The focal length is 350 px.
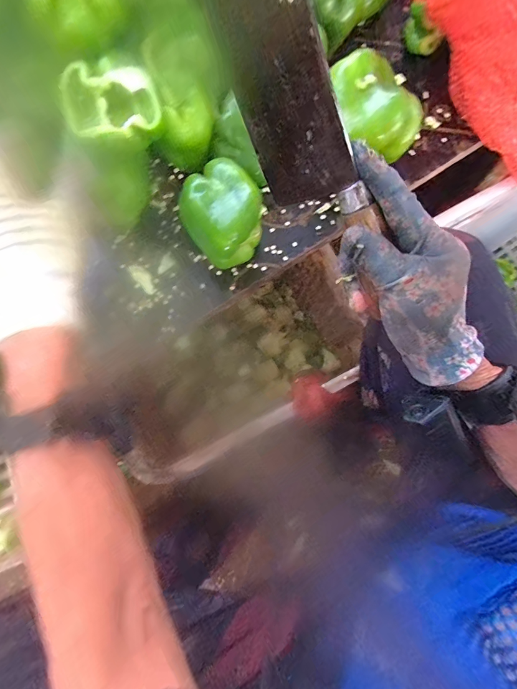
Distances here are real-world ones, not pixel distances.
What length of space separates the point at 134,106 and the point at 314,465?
56.0 centimetres

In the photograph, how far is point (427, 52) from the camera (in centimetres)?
44.1

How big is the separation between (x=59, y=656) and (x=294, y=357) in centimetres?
43.6

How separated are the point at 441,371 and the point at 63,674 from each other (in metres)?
0.284

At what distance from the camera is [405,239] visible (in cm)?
22.5

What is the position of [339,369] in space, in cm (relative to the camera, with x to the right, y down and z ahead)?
(13.4, 4.2, 58.0)

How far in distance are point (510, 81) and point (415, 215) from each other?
0.302 meters

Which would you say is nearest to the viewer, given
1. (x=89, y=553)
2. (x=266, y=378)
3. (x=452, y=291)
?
(x=89, y=553)

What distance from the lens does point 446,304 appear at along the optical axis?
226 mm

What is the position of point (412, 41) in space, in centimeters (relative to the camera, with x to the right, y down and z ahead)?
(19.5, -38.4, 44.6)

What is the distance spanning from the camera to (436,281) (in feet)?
0.724

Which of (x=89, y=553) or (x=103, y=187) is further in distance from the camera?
(x=103, y=187)

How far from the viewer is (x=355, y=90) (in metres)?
0.333

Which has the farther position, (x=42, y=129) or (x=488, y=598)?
(x=42, y=129)

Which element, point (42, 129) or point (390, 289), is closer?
point (390, 289)

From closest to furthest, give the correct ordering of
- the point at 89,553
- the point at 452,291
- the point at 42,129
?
the point at 89,553 → the point at 452,291 → the point at 42,129

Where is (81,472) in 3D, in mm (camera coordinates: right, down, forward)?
(-109, 78, 216)

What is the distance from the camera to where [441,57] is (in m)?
0.434

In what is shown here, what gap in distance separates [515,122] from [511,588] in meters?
0.475

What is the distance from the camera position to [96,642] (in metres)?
0.185

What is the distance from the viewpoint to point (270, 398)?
62.3 cm

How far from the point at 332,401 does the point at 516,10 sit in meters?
0.432

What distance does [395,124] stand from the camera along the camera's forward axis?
0.341 m
